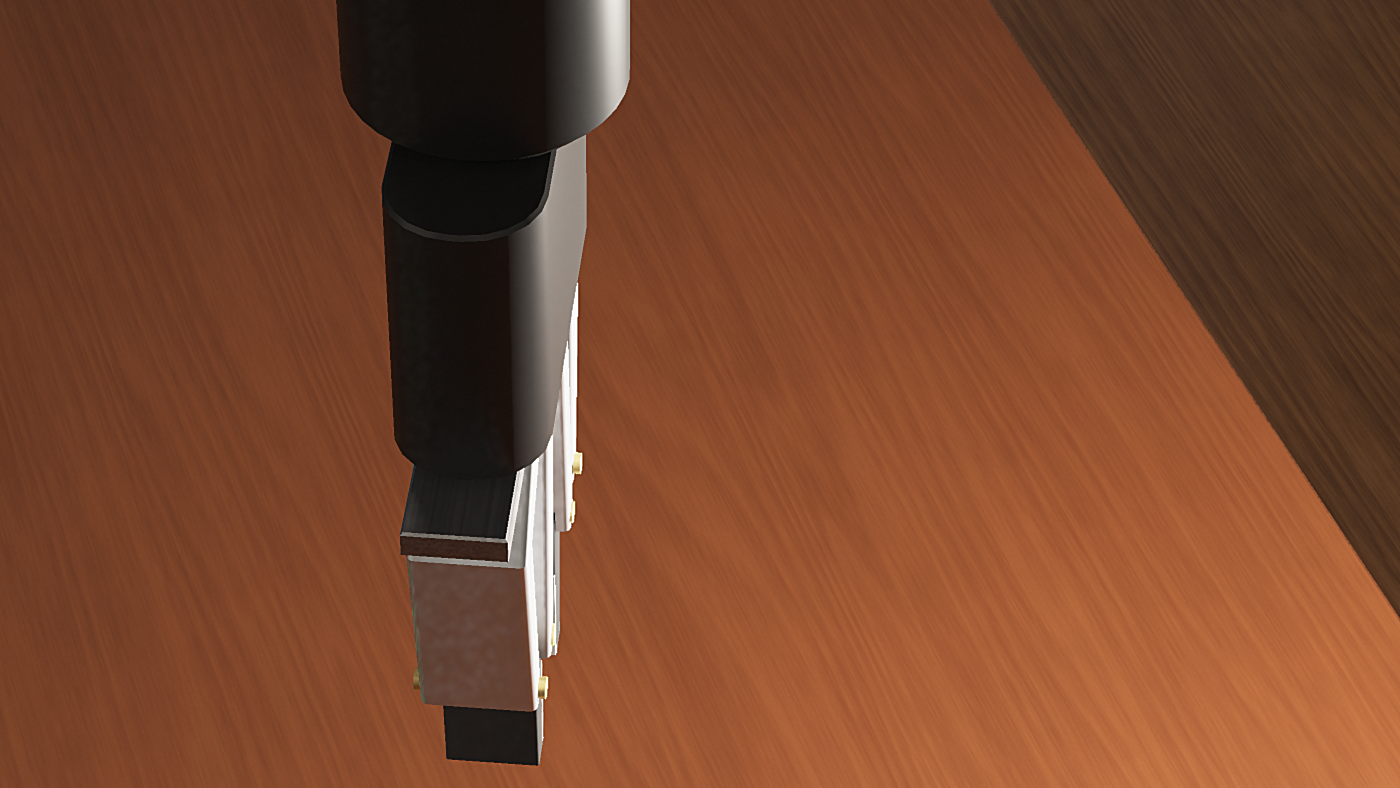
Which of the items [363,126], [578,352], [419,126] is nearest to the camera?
[419,126]

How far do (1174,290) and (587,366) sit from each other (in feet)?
0.738

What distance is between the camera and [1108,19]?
2.897 m

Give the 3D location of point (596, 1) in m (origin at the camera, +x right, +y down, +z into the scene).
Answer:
(-0.018, -0.070, 0.729)

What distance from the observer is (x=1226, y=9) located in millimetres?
2908

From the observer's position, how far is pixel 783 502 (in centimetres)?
145.2

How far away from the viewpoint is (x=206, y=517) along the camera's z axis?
1.443 metres

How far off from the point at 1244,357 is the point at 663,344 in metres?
1.171

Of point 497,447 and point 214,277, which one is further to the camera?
point 214,277

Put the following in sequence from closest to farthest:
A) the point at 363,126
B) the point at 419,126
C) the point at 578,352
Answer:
the point at 419,126 < the point at 578,352 < the point at 363,126

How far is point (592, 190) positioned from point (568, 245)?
797 millimetres

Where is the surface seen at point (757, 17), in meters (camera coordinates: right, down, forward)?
(0.023, -0.153, 1.666)

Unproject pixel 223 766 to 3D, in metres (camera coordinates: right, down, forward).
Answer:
(-0.158, 0.123, 1.354)

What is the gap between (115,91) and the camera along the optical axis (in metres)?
1.625

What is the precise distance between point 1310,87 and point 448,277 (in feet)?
7.106

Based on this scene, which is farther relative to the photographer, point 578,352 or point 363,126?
point 363,126

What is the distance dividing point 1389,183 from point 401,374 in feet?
6.807

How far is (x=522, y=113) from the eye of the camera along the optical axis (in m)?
0.734

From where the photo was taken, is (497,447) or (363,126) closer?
(497,447)

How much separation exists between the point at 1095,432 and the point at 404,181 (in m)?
0.768

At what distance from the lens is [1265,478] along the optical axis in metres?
1.464

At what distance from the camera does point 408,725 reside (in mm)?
1369

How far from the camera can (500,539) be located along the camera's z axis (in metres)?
0.758
